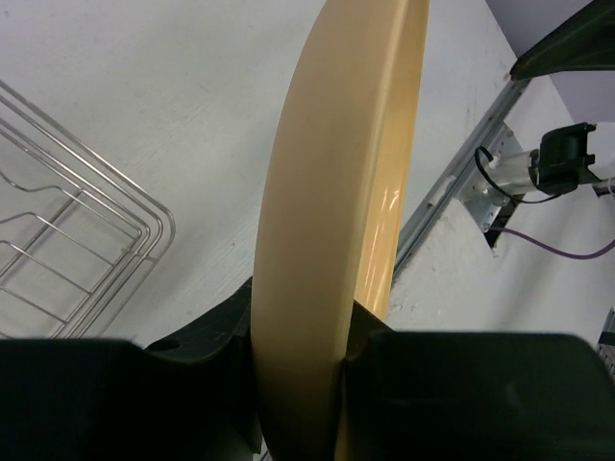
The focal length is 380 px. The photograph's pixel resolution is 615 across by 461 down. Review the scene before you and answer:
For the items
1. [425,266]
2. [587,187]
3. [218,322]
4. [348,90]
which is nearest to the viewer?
[348,90]

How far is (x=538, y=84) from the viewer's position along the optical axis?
2.382ft

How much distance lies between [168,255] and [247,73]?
229 mm

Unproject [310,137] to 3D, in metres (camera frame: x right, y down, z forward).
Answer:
(0.000, -0.019, 0.072)

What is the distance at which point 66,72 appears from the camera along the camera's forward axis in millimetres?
347

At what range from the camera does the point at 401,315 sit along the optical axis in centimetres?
52.0

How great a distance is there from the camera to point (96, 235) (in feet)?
1.15

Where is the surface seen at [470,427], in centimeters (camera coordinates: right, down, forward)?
(1.3, 1.5, 3.0)

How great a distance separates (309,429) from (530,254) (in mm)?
733

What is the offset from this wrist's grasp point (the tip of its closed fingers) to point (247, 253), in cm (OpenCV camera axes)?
(-6.5, 0.3, 27.4)

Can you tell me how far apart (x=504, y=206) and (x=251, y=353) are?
2.170 ft

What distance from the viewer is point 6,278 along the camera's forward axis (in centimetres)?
31.5

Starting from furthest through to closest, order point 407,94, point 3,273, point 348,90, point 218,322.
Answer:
point 3,273
point 407,94
point 218,322
point 348,90

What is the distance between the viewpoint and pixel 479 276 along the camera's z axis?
0.61m

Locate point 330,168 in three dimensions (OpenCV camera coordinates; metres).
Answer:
(0.004, -0.012, 0.070)

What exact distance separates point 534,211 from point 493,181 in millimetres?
151

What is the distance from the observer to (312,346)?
0.07 m

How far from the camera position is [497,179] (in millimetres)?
618

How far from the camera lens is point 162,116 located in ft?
1.27

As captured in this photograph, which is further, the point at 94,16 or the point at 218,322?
the point at 94,16

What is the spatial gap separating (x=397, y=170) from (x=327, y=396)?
17.6 centimetres

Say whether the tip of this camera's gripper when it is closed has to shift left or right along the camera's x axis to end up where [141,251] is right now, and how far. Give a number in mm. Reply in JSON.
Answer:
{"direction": "left", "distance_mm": 161}

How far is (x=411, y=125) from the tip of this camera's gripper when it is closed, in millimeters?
124

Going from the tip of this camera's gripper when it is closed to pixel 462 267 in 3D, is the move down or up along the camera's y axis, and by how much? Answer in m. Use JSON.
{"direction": "down", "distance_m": 0.034}

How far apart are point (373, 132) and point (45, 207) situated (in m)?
0.36

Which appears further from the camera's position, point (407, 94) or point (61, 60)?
point (61, 60)
